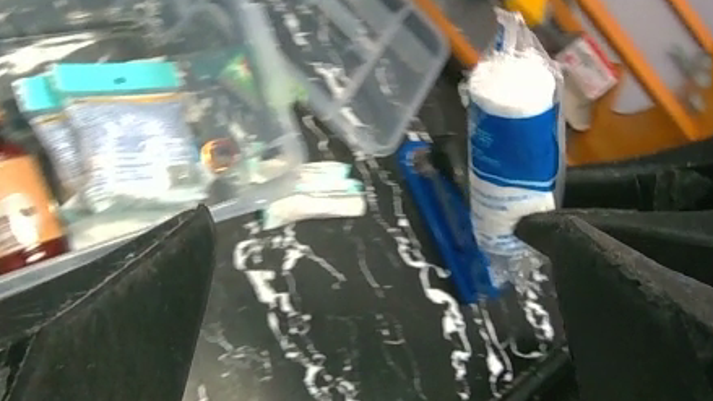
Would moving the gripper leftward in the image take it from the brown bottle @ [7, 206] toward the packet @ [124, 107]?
no

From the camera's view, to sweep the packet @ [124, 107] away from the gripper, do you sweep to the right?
no

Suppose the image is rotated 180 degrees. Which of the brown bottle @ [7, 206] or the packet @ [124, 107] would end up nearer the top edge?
the brown bottle

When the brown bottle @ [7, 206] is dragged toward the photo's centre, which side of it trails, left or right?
left

